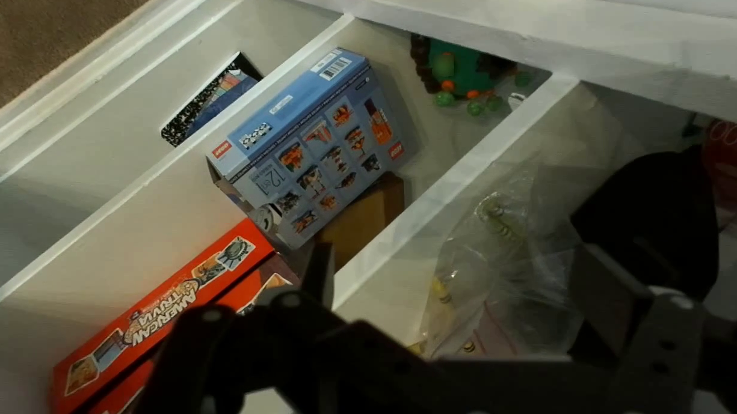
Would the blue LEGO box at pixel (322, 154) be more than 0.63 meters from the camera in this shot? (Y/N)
N
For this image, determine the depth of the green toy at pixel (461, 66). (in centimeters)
~54.7 centimeters
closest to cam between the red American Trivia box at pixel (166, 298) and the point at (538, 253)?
the point at (538, 253)
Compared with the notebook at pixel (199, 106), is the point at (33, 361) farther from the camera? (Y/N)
N
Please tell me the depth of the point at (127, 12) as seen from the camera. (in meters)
~0.711 meters
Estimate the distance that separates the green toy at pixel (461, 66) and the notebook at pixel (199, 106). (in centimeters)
~42.2 centimeters
